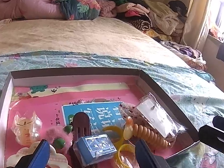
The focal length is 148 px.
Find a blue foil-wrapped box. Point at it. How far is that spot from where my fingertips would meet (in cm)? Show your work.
Where the fingertips would meet: pixel (91, 144), depth ~ 13.1 cm
Blue foil-wrapped box: pixel (95, 149), depth ~ 15.9 cm
Forward = object depth - fingertip depth = 15.9 - 13.1 = 2.8 cm
Right of the fingertips ~ 0.5 cm
Down from the fingertips ~ 1.4 cm
Straight-line distance = sqrt(forward**2 + right**2 + down**2) = sqrt(2.8**2 + 0.5**2 + 1.4**2) = 3.2 cm
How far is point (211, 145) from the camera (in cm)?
10.6
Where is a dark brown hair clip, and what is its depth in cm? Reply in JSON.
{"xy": [82, 125], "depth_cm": 20.2}
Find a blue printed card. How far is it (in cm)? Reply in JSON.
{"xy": [92, 111], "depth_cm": 25.3}
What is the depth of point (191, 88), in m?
0.407
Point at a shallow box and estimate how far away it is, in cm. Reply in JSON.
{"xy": [2, 120], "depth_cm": 18.7}
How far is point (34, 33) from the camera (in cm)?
58.8
